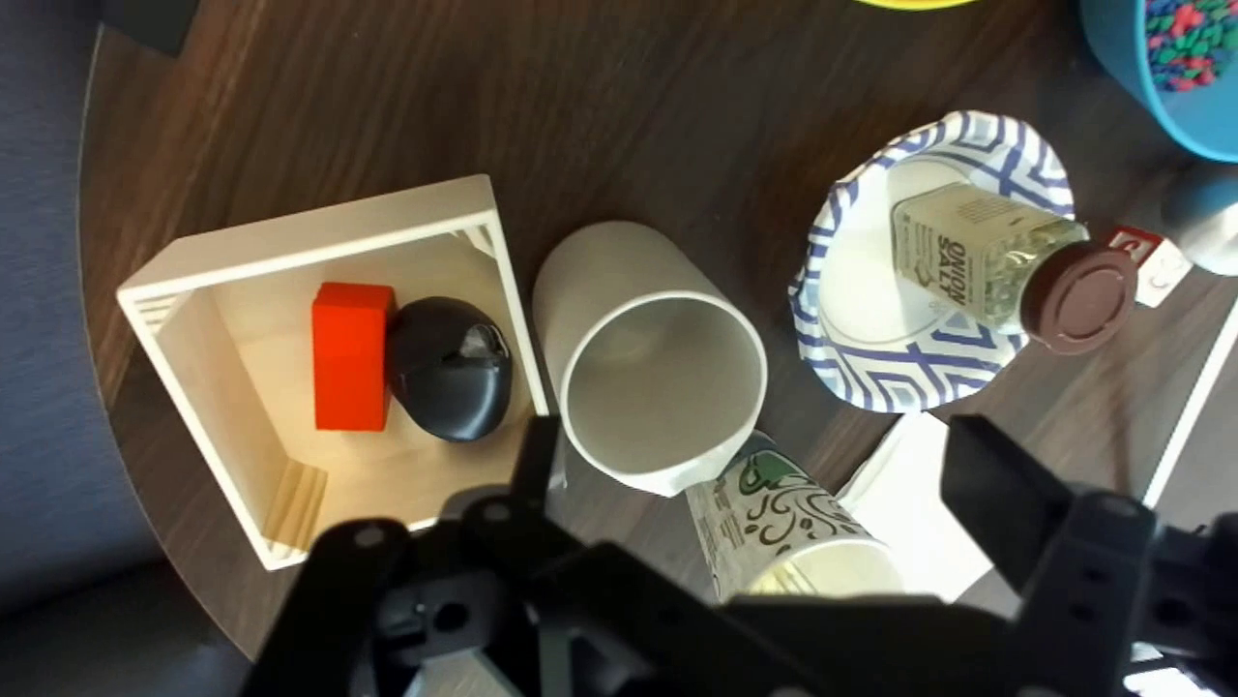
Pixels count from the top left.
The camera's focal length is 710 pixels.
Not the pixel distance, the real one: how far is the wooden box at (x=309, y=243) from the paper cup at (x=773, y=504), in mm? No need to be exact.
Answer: 225 millimeters
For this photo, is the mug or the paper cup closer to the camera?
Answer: the mug
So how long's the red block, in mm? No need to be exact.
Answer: 63 millimeters
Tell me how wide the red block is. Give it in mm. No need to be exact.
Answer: 29 millimeters
